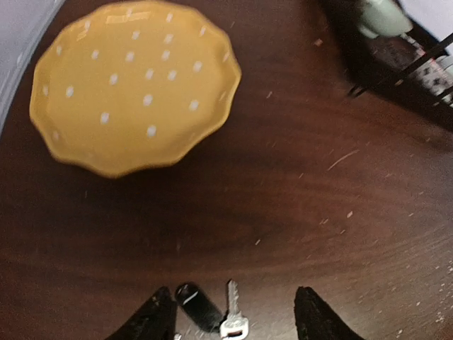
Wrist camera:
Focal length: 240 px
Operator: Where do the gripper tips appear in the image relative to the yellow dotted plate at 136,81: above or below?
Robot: The gripper tips appear below the yellow dotted plate at 136,81 in the image.
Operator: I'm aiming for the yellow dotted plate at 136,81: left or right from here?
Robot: To center on the yellow dotted plate at 136,81, the arm must translate left.
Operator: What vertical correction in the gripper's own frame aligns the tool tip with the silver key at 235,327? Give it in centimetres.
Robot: The up/down offset of the silver key at 235,327 from the tool axis, in the gripper's frame, is 10.1 centimetres down.
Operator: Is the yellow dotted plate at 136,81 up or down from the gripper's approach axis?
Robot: For pointing at the yellow dotted plate at 136,81, the required vertical shift in the end effector's frame is up.
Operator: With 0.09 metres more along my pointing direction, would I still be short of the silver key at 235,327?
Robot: No
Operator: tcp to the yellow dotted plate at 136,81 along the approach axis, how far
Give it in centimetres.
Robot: In the gripper's forward direction, the gap from the tips to the yellow dotted plate at 136,81 measures 14.8 centimetres.
